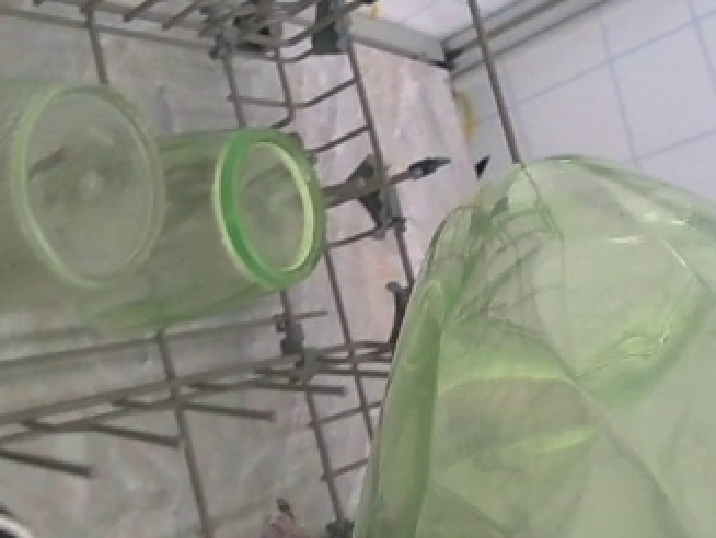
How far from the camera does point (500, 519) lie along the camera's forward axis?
84mm

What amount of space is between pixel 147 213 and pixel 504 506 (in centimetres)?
19.0

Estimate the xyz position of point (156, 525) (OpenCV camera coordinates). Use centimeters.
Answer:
(-9.6, 12.2, 40.3)

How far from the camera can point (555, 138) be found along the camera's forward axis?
2.626 feet

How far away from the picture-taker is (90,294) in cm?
24.1

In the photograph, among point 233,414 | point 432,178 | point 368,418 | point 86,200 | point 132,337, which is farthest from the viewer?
point 432,178

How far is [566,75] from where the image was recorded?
0.791 m

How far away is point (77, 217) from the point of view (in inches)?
9.19

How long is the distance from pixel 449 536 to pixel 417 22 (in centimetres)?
74.1

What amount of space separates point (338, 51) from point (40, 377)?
0.252m

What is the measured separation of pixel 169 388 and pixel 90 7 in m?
0.198

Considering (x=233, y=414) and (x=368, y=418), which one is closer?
(x=233, y=414)

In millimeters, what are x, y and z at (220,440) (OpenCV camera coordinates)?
(-73, 91, 449)

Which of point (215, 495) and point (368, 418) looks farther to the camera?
point (368, 418)

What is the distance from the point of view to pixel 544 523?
82mm

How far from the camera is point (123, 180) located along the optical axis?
9.80 inches

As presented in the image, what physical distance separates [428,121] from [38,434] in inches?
17.74

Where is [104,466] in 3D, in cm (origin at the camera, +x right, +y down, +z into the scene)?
(-11.7, 9.1, 39.0)

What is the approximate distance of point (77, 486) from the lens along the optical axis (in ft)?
1.235

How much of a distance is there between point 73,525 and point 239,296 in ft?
0.441

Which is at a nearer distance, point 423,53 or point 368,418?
point 368,418

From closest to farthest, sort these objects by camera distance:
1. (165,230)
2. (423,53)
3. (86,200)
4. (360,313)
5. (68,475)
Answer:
(86,200)
(165,230)
(68,475)
(360,313)
(423,53)

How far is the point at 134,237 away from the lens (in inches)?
9.86
